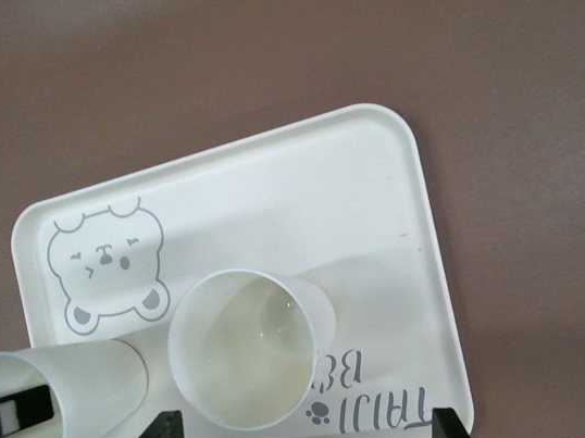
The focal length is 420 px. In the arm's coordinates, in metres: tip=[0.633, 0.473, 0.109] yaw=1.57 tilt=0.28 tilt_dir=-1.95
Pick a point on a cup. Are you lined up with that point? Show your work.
Cup: at (251, 348)
Spot straight below the gripper: (358, 355)
Error right in the image ≈ -0.063 m
Error up in the image ≈ 0.006 m
Image right, in the arm's axes = (cos(yaw), sin(yaw)) = (cos(1.57), sin(1.57)) = (0.001, 1.000)
Image up, in the arm's axes = (-sin(yaw), cos(yaw)) = (-1.000, 0.001)
Move = error right * image right + error up * image up = -0.063 * (0.001, 1.000) + 0.006 * (-1.000, 0.001) = (-0.006, -0.063) m
Goal = tip + move = (0.633, 0.473) + (-0.006, -0.063) = (0.627, 0.410) m
Length of the move = sqrt((-0.006)^2 + (-0.063)^2) = 0.063 m
Lined up (within 0.02 m)? 0.063 >= 0.02, so no
